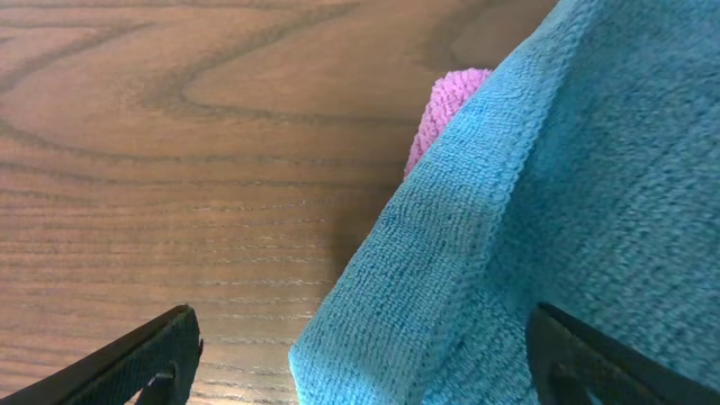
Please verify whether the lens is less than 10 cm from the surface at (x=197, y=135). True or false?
False
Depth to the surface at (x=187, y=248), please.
About 16.1 cm
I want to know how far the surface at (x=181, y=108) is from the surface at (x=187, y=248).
About 6.9 cm
